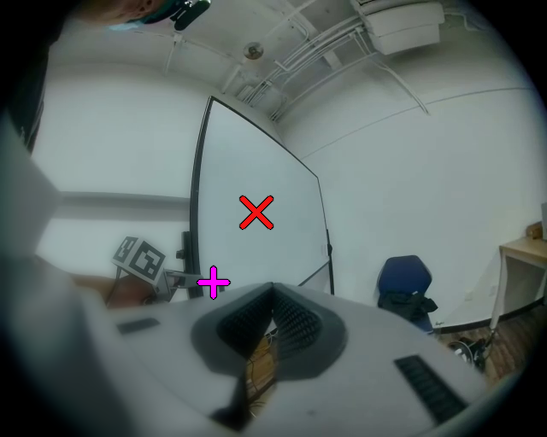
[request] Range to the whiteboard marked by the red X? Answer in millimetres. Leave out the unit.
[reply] 514
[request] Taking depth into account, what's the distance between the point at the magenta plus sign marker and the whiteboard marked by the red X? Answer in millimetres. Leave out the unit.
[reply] 298
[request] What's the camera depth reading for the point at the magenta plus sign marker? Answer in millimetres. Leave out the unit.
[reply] 320
